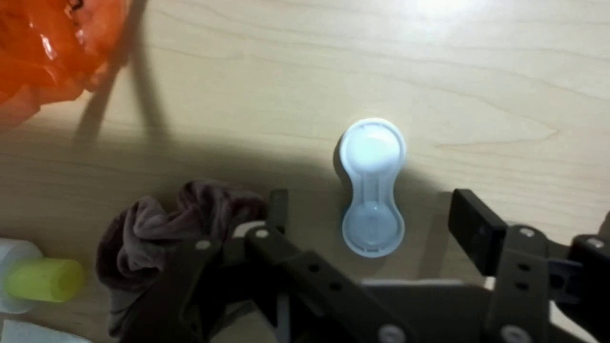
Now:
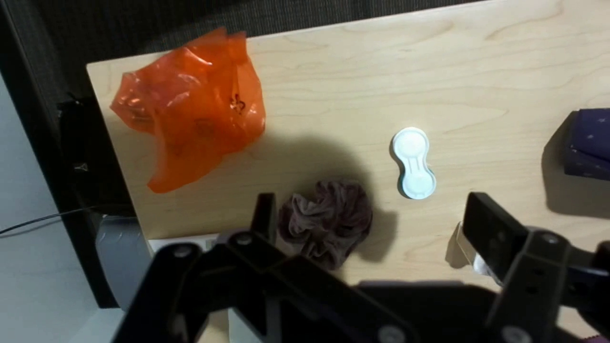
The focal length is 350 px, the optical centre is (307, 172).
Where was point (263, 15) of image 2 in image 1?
hidden
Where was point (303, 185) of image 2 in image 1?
[172, 184]
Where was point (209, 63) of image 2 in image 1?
out of view
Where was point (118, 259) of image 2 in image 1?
hidden
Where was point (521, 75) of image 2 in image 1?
[596, 69]
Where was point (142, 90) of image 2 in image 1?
out of view
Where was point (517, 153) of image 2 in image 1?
[558, 214]
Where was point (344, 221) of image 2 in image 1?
hidden
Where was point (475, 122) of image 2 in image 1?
[496, 138]
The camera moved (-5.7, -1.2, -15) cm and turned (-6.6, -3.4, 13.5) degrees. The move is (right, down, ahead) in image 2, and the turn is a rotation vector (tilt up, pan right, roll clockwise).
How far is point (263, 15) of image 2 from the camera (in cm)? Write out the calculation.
In image 1: hidden, so can't triangulate
Estimated depth ≈ 99.2 cm
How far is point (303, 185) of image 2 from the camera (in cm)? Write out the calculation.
In image 1: (172, 184)
Lens distortion: small
Without the rotation = (172, 184) rotated by (6.6, 3.4, -13.5) degrees = (197, 172)
Shift in x = 197 - 303 = -106 px
Pixels from centre = 197 - 307 = -110 px
Depth = (focal length × move right - pixels from centre × move ahead) / shift = (350 × (-5.7) - (-110) × (-15)) / (-106) = (-1995 - 1650) / (-106) = -3645 / (-106) = 34.4 cm
